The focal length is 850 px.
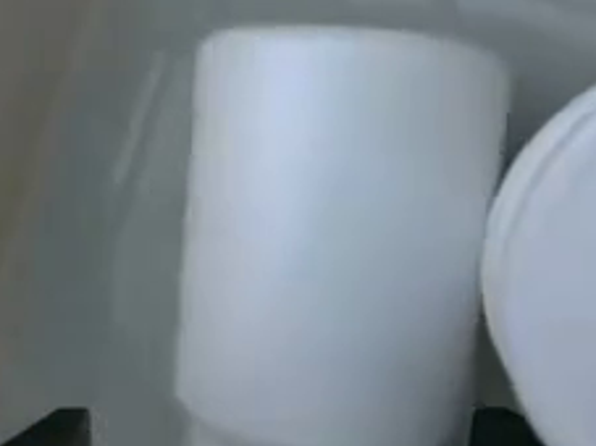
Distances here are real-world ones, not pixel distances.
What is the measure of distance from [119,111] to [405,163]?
0.07 meters

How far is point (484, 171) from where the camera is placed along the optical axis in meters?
0.10

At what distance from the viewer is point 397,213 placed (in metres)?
0.09

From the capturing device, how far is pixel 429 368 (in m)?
0.09

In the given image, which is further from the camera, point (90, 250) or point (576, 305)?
point (90, 250)

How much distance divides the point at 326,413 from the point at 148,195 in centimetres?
6.6

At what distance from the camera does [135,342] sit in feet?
0.48

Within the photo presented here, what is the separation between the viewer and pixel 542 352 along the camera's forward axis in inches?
2.81

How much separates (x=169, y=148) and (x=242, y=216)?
0.05m

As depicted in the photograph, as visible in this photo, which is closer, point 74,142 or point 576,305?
point 576,305

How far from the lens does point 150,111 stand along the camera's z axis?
0.14 m

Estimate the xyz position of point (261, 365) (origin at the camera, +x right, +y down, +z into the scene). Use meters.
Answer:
(-0.004, 0.015, 0.090)

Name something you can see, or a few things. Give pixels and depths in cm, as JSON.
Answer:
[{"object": "pill bottle", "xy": [337, 318], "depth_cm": 8.9}]

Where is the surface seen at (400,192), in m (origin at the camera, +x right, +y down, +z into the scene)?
(0.010, -0.003, 0.092)

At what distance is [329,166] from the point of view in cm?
9.3

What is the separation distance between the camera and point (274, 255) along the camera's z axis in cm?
9.1

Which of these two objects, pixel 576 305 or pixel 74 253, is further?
pixel 74 253

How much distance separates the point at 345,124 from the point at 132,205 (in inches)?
2.41
